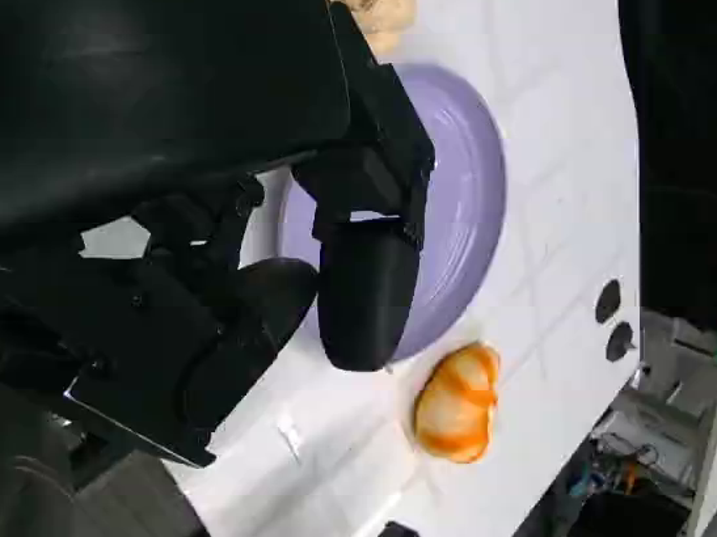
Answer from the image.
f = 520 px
Query: Depth reading at the spot at <210, 531>? Use mm. Leave out the unit.
Result: 331
Query: Guess how far the plate at <463, 212> is from the lens. Use mm. Leave out the unit.
Result: 390
Query: Please identify which of the spot at <0, 503> and the spot at <540, 523> is nearest the camera.
Result: spot at <0, 503>
